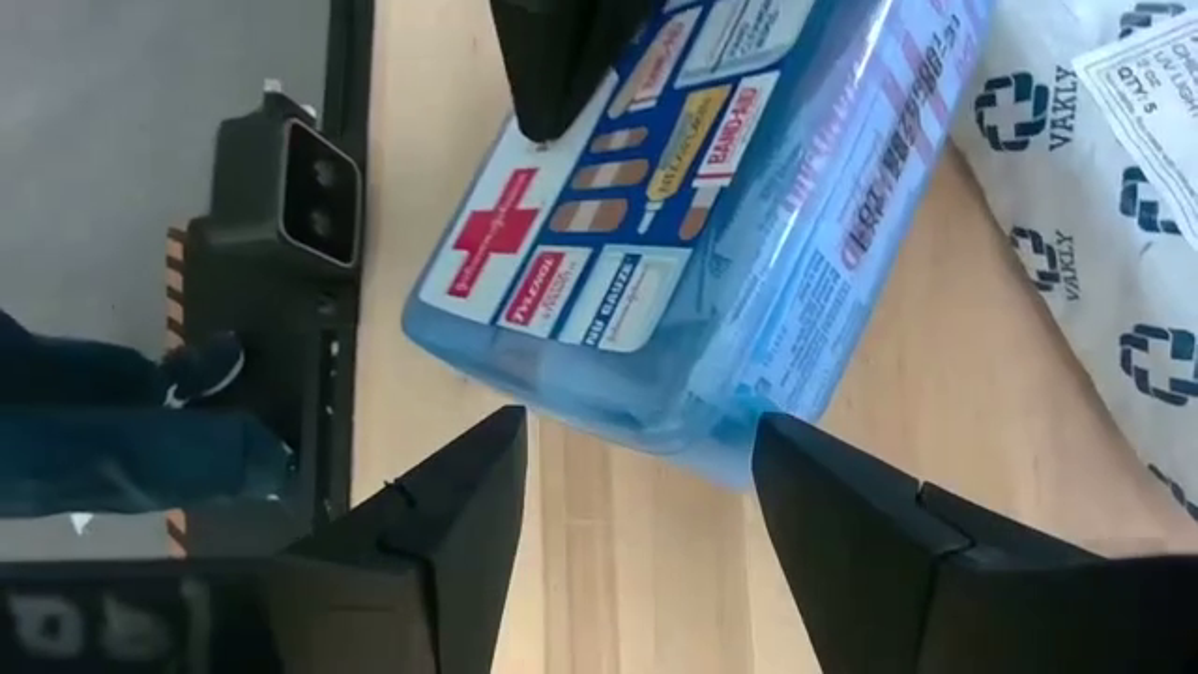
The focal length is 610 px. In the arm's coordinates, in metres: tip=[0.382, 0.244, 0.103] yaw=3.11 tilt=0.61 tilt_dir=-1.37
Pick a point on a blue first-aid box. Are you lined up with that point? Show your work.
Blue first-aid box: at (656, 274)
Spot straight below the gripper: (657, 441)
Error right in the picture ≈ 0.001 m
Error up in the picture ≈ 0.030 m
Picture right, in the arm's axes = (cos(yaw), sin(yaw)) = (cos(3.11), sin(3.11)) = (-1.000, 0.032)
Picture up, in the arm's axes = (-sin(yaw), cos(yaw)) = (-0.032, -1.000)
Move = error right × picture right + error up × picture up = 0.001 × (-1.000, 0.032) + 0.030 × (-0.032, -1.000) = (-0.002, -0.030) m
Target = tip + move = (0.382, 0.244) + (-0.002, -0.030) = (0.380, 0.214) m
Distance to move = √((-0.002)² + (-0.030)²) = 0.030 m
Lined up (within 0.02 m)? 0.030 ≥ 0.02, so no
